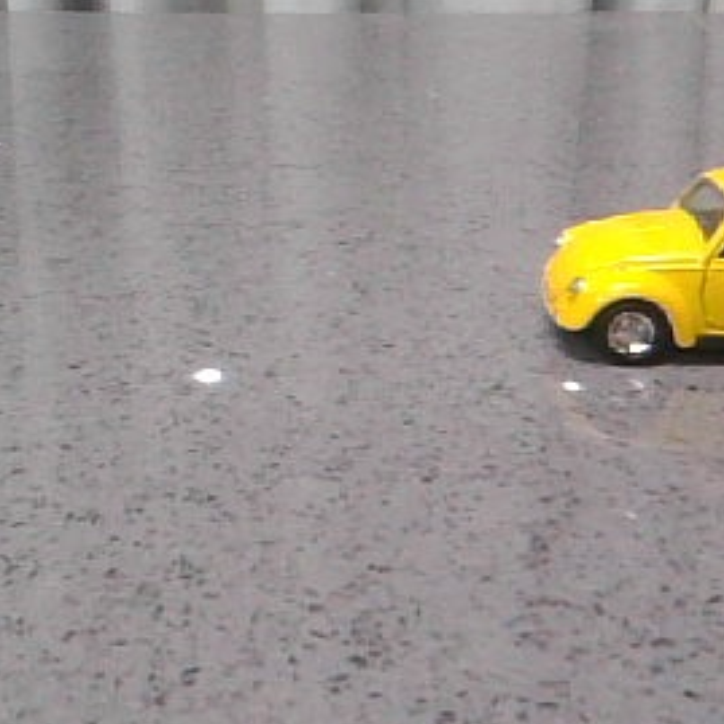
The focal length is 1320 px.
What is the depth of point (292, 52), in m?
0.76
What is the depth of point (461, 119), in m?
0.80
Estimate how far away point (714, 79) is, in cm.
76.6
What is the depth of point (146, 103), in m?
0.79
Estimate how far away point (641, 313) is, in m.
0.31
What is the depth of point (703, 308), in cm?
31.5
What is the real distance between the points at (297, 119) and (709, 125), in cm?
24.2
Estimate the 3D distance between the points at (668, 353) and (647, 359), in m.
0.005
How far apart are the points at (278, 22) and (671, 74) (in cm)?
22.8
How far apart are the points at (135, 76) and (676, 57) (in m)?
0.31
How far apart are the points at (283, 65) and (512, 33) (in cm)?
13.2
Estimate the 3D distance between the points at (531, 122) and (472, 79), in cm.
4.4
